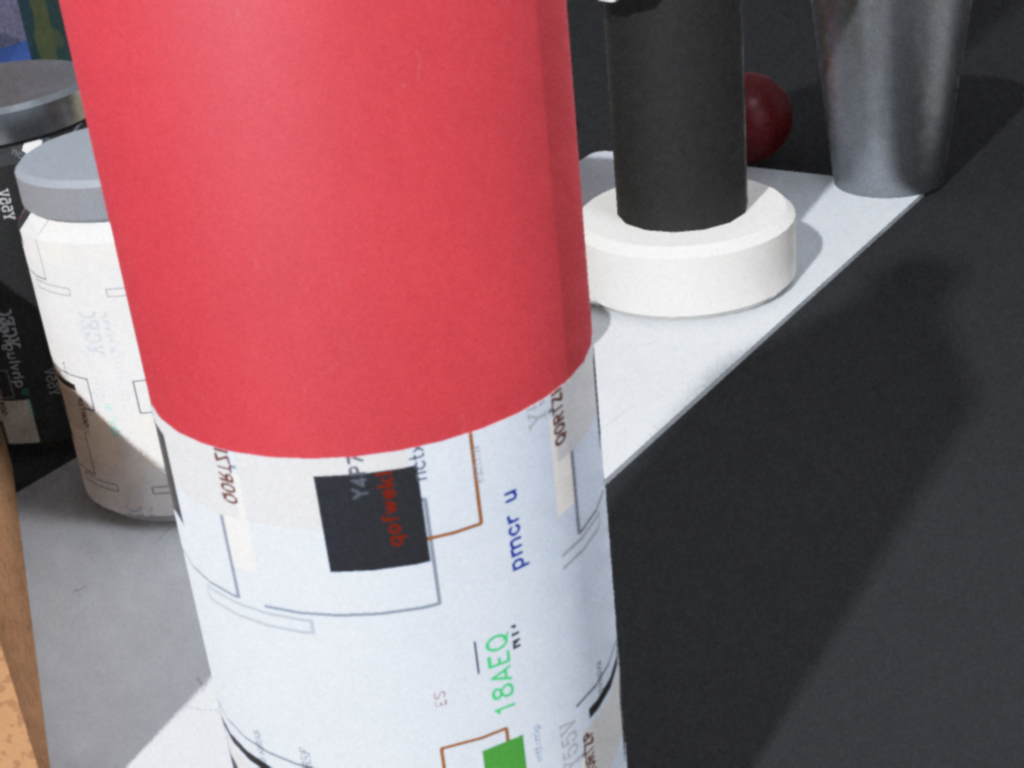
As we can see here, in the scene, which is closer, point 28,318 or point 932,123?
point 28,318

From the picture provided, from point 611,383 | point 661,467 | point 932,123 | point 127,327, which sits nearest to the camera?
point 127,327

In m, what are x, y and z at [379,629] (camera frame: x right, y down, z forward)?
(-0.024, 0.045, 0.275)

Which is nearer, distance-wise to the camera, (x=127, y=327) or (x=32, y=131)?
(x=127, y=327)

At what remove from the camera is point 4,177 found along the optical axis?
55.6 cm

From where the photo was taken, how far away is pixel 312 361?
251mm

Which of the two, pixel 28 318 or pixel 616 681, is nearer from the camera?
pixel 616 681

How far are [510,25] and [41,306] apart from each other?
32.8 centimetres

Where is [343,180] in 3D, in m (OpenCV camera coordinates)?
(-0.027, -0.032, 0.237)

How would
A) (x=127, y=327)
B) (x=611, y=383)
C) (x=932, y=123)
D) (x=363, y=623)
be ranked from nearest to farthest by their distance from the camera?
(x=363, y=623) → (x=127, y=327) → (x=611, y=383) → (x=932, y=123)

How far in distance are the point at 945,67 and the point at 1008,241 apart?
9.5cm

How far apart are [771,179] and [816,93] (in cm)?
17.2

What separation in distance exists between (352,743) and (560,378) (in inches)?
3.20

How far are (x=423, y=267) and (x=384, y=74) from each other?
33mm

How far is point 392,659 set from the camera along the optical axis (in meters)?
0.278

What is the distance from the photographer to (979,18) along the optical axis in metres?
1.090

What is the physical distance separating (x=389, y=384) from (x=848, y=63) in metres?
0.549

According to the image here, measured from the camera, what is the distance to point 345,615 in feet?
0.899

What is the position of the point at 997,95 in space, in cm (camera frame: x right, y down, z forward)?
(29.7, -17.7, 92.1)

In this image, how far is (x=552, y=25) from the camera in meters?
0.254

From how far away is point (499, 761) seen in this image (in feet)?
0.965

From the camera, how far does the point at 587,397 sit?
0.288 metres

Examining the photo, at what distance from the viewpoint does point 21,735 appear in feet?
1.271
